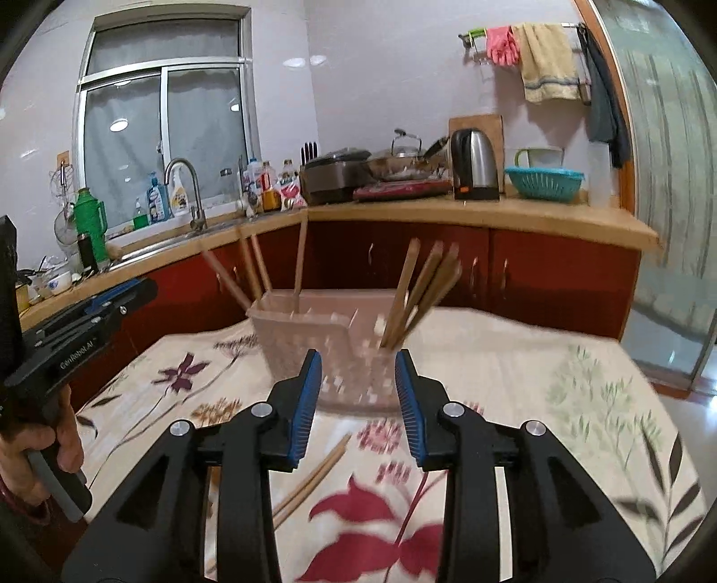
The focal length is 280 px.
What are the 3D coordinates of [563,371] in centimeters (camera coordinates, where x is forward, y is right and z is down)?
(32.2, 31.0, 12.5)

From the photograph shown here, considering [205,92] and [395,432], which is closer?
[395,432]

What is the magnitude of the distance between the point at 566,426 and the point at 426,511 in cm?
19.8

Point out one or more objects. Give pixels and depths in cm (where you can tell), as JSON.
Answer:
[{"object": "table", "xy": [515, 372], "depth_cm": 34.9}, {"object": "pink utensil holder", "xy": [326, 354]}]

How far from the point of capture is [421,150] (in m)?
0.881

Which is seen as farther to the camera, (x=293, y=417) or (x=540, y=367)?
(x=540, y=367)

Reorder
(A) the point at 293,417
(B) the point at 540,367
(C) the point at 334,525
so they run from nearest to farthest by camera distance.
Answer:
(A) the point at 293,417 < (C) the point at 334,525 < (B) the point at 540,367

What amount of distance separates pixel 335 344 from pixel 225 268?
0.732 m

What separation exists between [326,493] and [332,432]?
0.088 meters

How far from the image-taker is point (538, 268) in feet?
1.753

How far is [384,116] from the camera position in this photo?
4.133ft

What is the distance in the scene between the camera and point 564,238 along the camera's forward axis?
464 millimetres

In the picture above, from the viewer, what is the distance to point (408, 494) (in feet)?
0.703

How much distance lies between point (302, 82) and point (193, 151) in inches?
33.50

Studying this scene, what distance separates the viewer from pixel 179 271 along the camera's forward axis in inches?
29.30

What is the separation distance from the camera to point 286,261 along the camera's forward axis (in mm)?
1043

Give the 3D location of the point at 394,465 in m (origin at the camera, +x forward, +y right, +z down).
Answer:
(0.251, 0.038, 0.189)

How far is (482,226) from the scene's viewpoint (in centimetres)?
59.2
